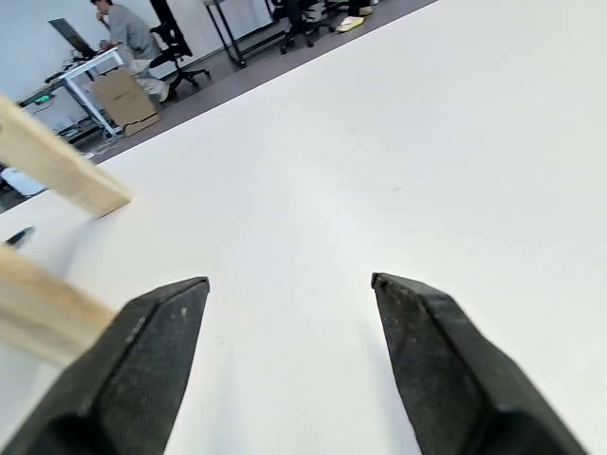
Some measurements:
If you measured from the camera, would the spot at pixel (567, 369) or the spot at pixel (316, 71) be closer? Return JSON.
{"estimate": "spot at pixel (567, 369)"}
Depth reading at the spot at pixel (114, 336)? (Unit: centimetres) Return JSON.
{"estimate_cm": 6}
camera to the spot at pixel (407, 347) distance pls
(Unit: centimetres) Return JSON.
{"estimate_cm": 8}
camera to the spot at pixel (161, 294) distance pls
(Unit: centimetres) Return JSON.
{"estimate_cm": 8}
What's the camera depth reading for the spot at pixel (330, 361)? (Unit: centimetres) Return JSON.
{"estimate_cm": 12}
